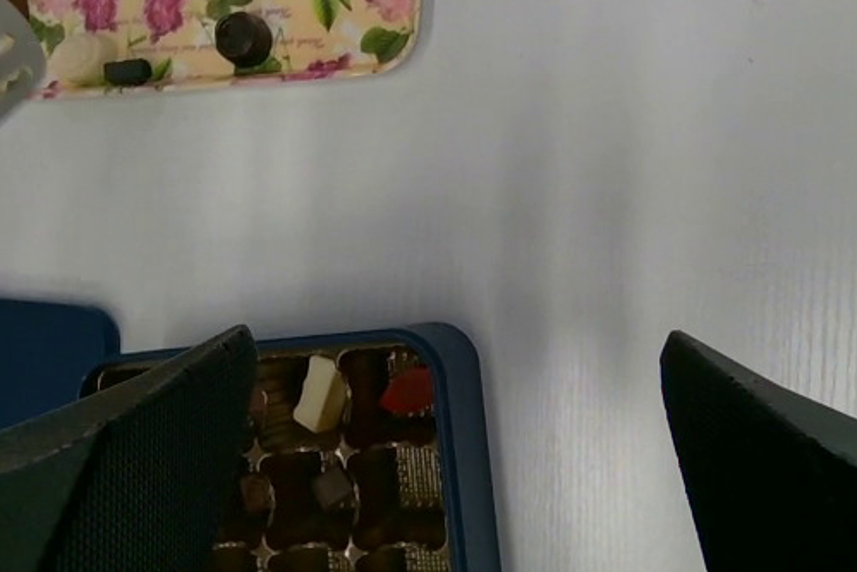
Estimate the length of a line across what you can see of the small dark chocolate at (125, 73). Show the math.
Real size ≈ 2.7 cm
Endpoints: (106, 76), (152, 69)
Size in the image = √((152 − 106)² + (76 − 69)²) = 47 px
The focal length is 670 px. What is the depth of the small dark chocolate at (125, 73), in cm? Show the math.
Depth = focal length × real size ÷ size in the image = 670 × 2.7 ÷ 47 = 38.5 cm
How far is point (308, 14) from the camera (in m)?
0.348
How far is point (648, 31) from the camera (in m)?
0.304
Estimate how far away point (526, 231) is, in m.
0.317
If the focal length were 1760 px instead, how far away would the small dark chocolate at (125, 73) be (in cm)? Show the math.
Depth = focal length × real size ÷ size in the image = 1760 × 2.7 ÷ 47 = 101.1 cm
